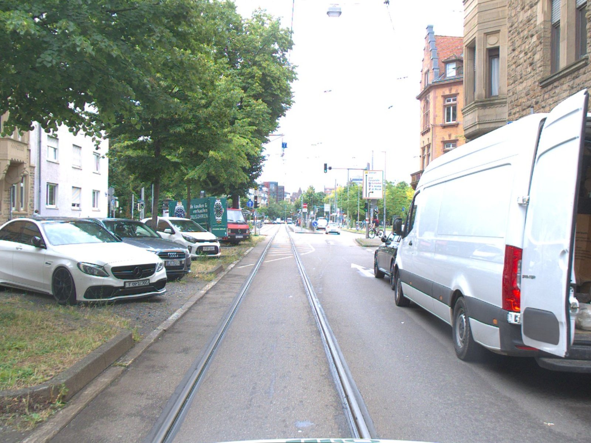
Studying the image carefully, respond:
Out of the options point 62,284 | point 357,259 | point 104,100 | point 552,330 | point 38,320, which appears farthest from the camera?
point 357,259

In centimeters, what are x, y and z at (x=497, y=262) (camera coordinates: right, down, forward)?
(198, 38, 584)

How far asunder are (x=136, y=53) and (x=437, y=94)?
4622 centimetres

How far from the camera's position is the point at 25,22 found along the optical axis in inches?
203

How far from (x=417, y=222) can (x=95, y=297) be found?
201 inches

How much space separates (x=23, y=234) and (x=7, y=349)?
5927 mm

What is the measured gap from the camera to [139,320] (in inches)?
342

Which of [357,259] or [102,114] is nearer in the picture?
[102,114]

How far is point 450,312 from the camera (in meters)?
7.54

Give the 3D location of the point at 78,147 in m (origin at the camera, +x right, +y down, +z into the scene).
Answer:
(-15.90, -5.20, 43.79)

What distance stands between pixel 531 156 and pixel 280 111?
29.2 meters

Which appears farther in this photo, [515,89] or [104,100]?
[515,89]

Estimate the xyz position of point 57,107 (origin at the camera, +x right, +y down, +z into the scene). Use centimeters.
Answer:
(-348, -159, 876)

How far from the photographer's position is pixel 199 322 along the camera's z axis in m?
8.85

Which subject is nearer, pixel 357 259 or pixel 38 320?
pixel 38 320

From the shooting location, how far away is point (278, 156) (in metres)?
41.4

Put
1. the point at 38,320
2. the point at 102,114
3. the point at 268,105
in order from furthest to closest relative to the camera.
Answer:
the point at 268,105 → the point at 102,114 → the point at 38,320

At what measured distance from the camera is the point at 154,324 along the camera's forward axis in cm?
845

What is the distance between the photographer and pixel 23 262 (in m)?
10.9

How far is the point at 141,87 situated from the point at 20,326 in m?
3.52

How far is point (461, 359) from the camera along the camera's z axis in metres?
6.77

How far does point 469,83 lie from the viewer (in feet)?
67.4

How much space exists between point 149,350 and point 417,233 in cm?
501
